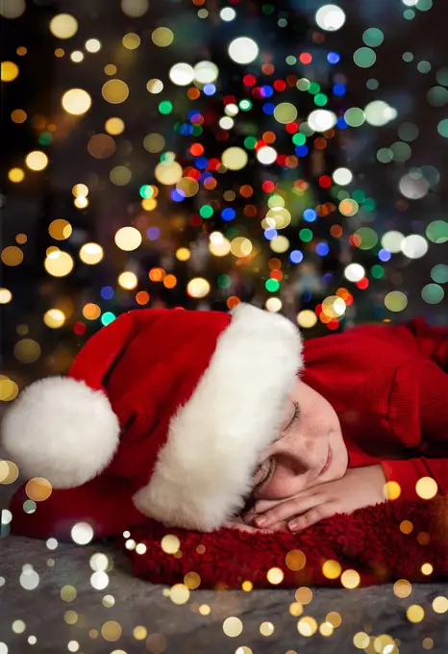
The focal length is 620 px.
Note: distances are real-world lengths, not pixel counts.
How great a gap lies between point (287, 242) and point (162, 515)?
780mm

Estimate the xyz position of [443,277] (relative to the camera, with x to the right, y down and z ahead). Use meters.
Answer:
(0.45, -0.10, 1.28)

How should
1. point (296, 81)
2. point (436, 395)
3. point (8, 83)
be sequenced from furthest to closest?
point (8, 83), point (296, 81), point (436, 395)

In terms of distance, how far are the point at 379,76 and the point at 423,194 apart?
27 centimetres

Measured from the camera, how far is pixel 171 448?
0.71 m

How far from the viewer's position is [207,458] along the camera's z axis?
0.71 m

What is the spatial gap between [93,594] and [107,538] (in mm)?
176

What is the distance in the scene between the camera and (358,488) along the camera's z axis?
2.62 feet

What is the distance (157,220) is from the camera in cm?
147

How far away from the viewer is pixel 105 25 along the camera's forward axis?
4.88 feet

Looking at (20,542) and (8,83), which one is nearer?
(20,542)

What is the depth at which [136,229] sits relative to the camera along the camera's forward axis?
1.50 metres

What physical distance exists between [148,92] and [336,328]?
73 cm

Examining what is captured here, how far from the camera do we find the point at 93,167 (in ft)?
5.29

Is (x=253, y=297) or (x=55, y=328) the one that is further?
(x=55, y=328)

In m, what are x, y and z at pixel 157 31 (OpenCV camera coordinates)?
(-0.16, -0.70, 1.48)

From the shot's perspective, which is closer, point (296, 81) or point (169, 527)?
point (169, 527)

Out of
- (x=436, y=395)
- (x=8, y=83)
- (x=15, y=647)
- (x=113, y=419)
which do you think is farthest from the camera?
(x=8, y=83)

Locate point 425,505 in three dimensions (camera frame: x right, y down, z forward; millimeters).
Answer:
(235, 208, 728)

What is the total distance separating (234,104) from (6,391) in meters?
0.89

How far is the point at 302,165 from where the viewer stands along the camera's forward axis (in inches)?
54.2

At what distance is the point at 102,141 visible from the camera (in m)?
1.59

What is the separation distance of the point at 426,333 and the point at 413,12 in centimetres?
64
